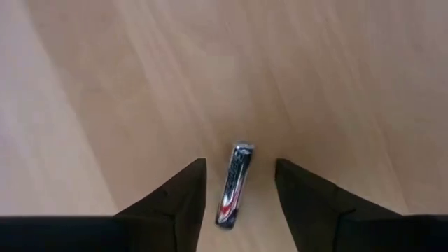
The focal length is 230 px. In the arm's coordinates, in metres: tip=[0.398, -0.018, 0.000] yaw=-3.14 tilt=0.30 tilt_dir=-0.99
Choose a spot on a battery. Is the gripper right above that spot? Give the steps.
Battery: pixel (232, 183)
Spot straight below the gripper: (246, 168)
Error right in the image: about -0.007 m
Error up in the image: about -0.008 m
Image right, in the arm's axes = (cos(yaw), sin(yaw)) = (cos(-3.14), sin(-3.14)) = (-1.000, -0.002)
Image up, in the arm's axes = (-sin(yaw), cos(yaw)) = (0.002, -1.000)
Move = error right * image right + error up * image up = -0.007 * (-1.000, -0.002) + (-0.008) * (0.002, -1.000) = (0.007, 0.008) m
Goal = tip + move = (0.398, -0.018) + (0.007, 0.008) = (0.405, -0.010) m
Length of the move = sqrt(0.007^2 + 0.008^2) = 0.011 m
Lined up (within 0.02 m)? 0.011 < 0.02, so yes
